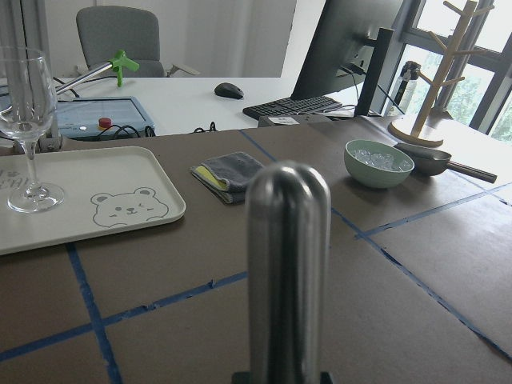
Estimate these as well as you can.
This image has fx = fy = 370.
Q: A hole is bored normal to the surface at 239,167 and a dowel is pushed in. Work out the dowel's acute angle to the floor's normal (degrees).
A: 2 degrees
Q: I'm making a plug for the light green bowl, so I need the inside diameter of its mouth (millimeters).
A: 127mm
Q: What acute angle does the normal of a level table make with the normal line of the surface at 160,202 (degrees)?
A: 1 degree
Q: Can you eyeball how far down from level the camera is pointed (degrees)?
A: 31 degrees
